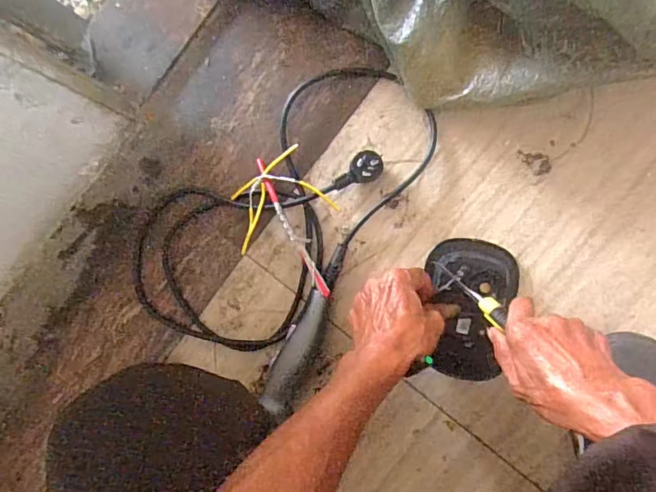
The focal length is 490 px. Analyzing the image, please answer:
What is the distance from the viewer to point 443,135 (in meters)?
0.531

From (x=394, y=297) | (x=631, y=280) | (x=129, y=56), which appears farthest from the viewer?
(x=129, y=56)

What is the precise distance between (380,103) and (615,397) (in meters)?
0.360

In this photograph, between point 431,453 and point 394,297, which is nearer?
point 394,297

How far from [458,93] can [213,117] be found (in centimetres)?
27.0

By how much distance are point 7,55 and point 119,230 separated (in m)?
0.240

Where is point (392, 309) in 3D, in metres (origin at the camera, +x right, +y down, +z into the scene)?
(0.055, 0.053, 0.414)

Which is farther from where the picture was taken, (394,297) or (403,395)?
(403,395)

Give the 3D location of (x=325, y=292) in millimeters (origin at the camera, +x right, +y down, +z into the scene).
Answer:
(-3, 48, 510)

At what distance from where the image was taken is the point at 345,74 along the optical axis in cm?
54.6

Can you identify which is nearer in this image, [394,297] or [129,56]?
[394,297]

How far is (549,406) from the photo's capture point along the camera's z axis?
367mm

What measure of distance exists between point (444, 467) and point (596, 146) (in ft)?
1.223

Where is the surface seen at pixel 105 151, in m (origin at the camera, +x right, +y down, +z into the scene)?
(-0.251, -0.107, 0.555)

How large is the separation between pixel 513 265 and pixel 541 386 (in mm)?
162

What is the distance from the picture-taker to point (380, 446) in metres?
0.531

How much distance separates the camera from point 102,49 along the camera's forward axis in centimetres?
56.9

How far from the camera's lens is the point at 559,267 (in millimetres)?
508

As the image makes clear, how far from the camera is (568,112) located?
0.513 metres

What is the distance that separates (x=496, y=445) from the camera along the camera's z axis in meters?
0.515

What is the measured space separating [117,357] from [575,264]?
51.9cm

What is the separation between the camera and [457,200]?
52.2 centimetres

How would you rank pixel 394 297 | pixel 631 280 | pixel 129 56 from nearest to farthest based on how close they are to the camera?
pixel 394 297 → pixel 631 280 → pixel 129 56
